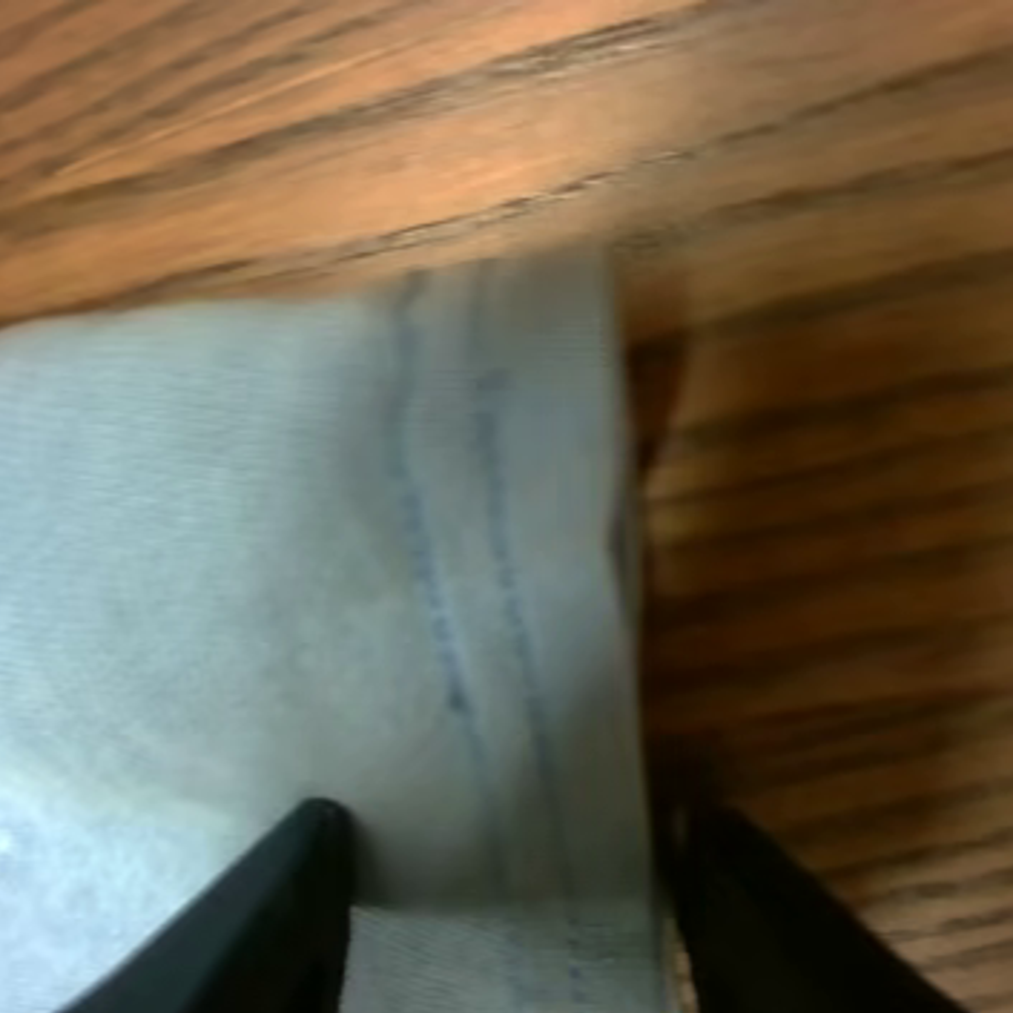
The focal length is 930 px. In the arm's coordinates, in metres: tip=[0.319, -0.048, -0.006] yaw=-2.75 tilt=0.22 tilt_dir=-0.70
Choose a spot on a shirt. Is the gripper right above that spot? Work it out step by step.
Shirt: at (35, 575)
Going straight down, the gripper lands at: (511, 854)
Gap right in the picture ≈ -0.046 m
Gap up in the picture ≈ 0.029 m
Picture right, in the arm's axes = (cos(yaw), sin(yaw)) = (cos(-2.75), sin(-2.75)) = (-0.924, -0.382)
Picture up, in the arm's axes = (-sin(yaw), cos(yaw)) = (0.382, -0.924)
Move = gap right * picture right + gap up * picture up = -0.046 * (-0.924, -0.382) + 0.029 * (0.382, -0.924) = (0.054, -0.009) m
New position = tip + move = (0.319, -0.048) + (0.054, -0.009) = (0.373, -0.057) m
Length of the move = sqrt(0.054^2 + (-0.009)^2) = 0.055 m
Lined up (within 0.02 m)? 0.055 >= 0.02, so no
